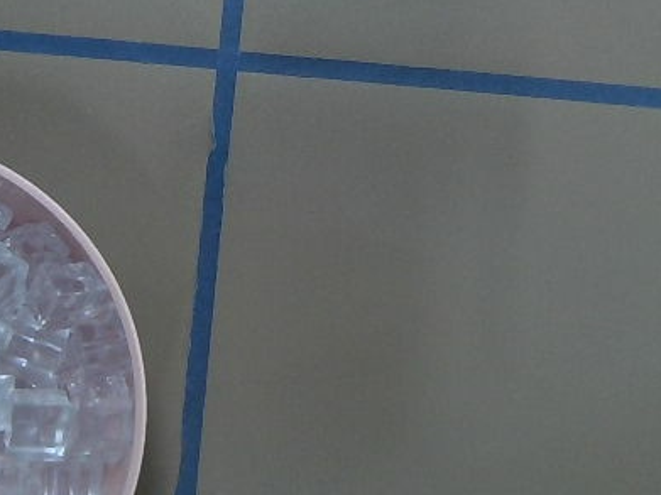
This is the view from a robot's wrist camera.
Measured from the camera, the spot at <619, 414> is 0.387 metres away.
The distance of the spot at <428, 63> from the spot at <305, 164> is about 0.079 metres.
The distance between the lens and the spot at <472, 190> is 0.386 metres.
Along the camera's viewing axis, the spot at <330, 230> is 0.381 metres out.
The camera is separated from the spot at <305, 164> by 0.381 metres.
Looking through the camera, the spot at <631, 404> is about 0.388 metres away.
